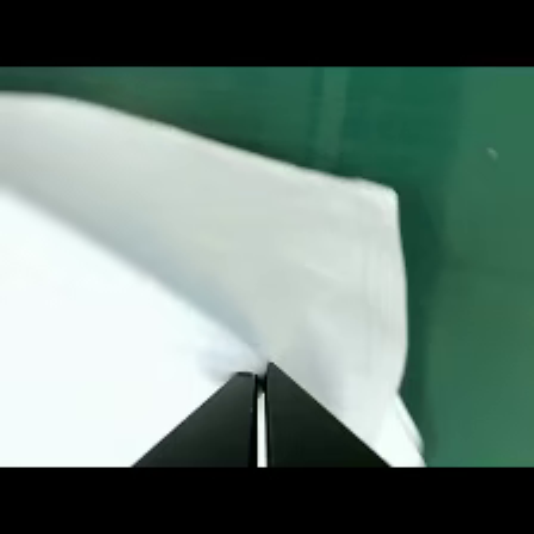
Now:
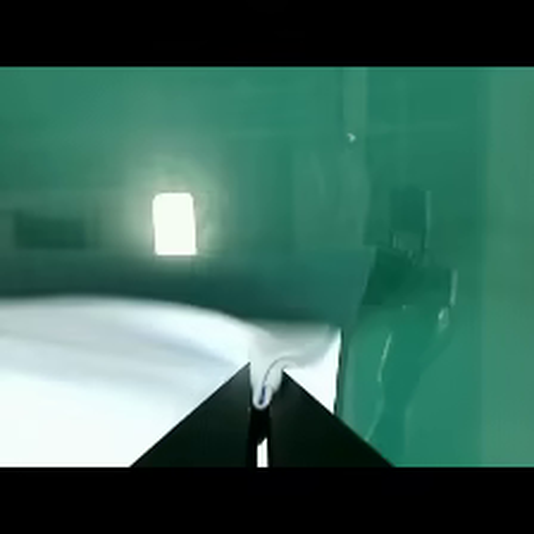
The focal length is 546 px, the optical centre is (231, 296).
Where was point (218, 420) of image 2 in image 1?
on the gripper
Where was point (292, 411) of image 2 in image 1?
on the gripper
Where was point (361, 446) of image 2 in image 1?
on the gripper
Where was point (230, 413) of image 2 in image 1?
on the gripper
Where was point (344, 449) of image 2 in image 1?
on the gripper
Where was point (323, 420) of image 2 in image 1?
on the gripper
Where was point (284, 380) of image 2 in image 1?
on the gripper
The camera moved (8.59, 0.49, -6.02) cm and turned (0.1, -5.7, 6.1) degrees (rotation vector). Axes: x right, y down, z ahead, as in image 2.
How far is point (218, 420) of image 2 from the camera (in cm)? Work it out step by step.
Match in image 1: it moves with the camera, so can't triangulate
Depth by eye ≈ 12.3 cm
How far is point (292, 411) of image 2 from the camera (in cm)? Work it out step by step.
Match in image 1: it moves with the camera, so can't triangulate
Depth by eye ≈ 12.8 cm
